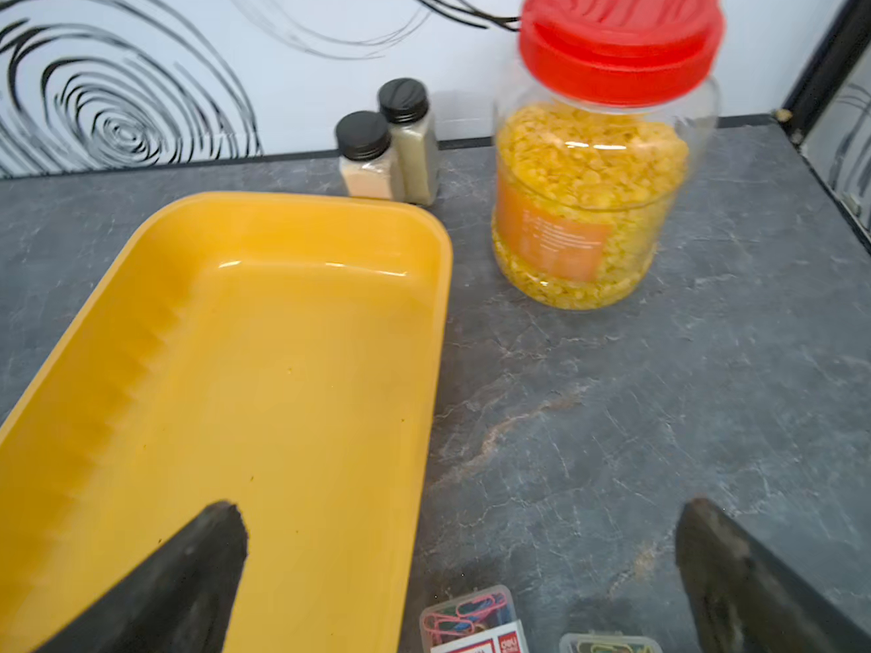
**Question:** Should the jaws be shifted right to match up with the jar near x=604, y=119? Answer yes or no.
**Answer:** yes

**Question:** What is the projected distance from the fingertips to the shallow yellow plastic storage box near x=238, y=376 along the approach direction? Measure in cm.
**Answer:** about 20.8 cm

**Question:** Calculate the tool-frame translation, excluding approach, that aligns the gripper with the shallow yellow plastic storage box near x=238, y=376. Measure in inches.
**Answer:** left by 6.8 in, down by 5.3 in

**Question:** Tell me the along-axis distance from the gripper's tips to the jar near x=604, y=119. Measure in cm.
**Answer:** about 19.4 cm

